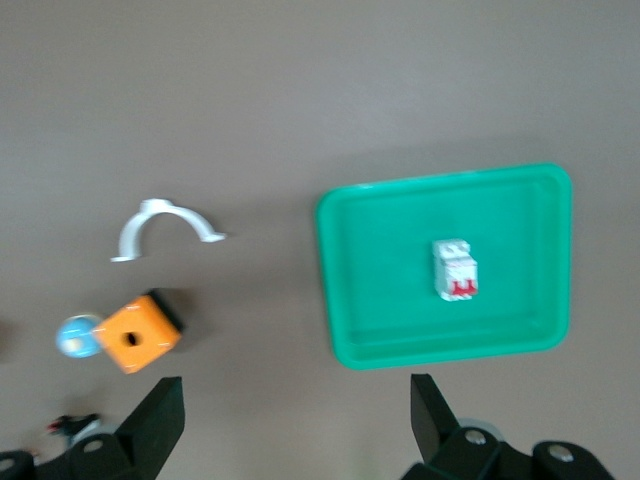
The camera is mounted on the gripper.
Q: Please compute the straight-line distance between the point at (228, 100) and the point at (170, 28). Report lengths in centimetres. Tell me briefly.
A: Roughly 11.1 cm.
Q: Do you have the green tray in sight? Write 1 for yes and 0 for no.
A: 1
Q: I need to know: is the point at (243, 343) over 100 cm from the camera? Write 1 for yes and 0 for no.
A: 0
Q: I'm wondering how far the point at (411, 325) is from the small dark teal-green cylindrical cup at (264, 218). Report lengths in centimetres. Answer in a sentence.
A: I don't see any small dark teal-green cylindrical cup in this image.
